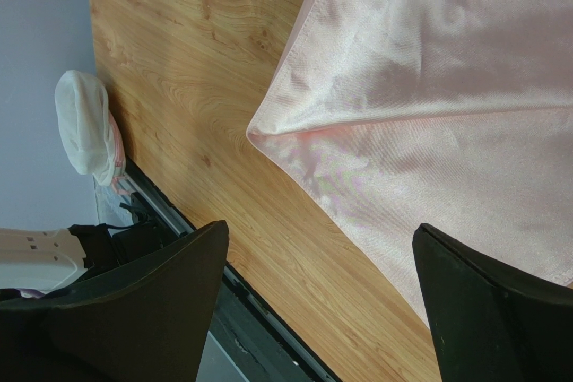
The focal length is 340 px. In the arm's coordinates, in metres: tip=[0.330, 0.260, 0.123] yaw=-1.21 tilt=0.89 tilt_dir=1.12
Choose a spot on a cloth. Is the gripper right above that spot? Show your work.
Cloth: at (459, 114)
Going straight down, the gripper lands at: (425, 180)
Gap right in the image: about 0.019 m
Gap up in the image: about 0.044 m
Image right, in the arm's axes = (cos(yaw), sin(yaw)) = (cos(-1.21), sin(-1.21)) = (0.353, -0.936)
Image up, in the arm's axes = (-sin(yaw), cos(yaw)) = (0.936, 0.353)
Move = gap right * image right + gap up * image up = 0.019 * (0.353, -0.936) + 0.044 * (0.936, 0.353) = (0.048, -0.002) m
Target = tip + move = (0.330, 0.260) + (0.048, -0.002) = (0.378, 0.258) m
Length of the move = sqrt(0.048^2 + (-0.002)^2) = 0.048 m
Lined up (within 0.02 m)? 0.048 >= 0.02, so no
